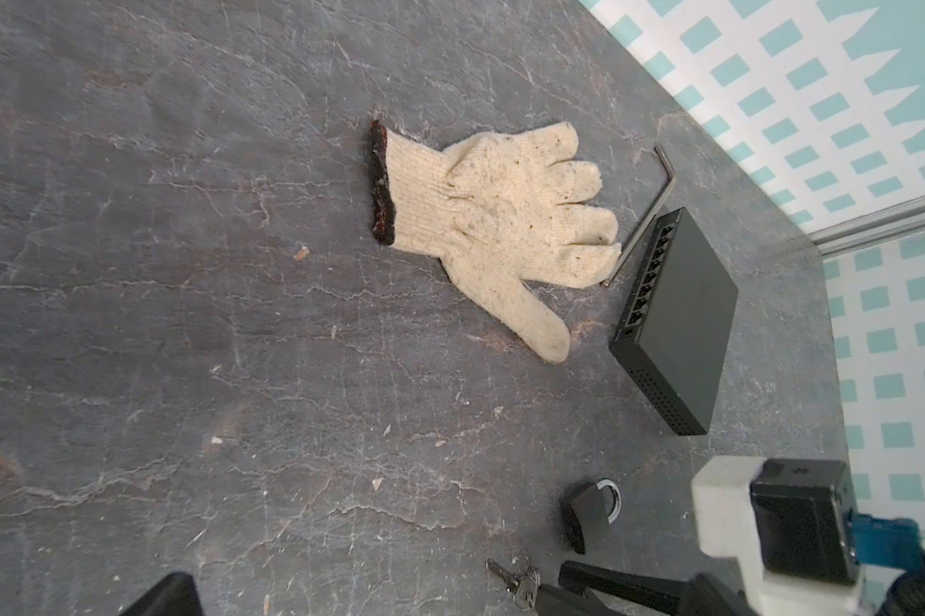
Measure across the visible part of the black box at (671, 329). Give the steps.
Actual size ≈ 16.4 cm
Edge pixels: (655, 407), (695, 222)
Size in the image = √((695 - 655)² + (407 - 222)²) = 189 px
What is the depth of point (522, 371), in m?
0.310
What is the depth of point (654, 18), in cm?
49.6
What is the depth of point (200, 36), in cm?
23.1
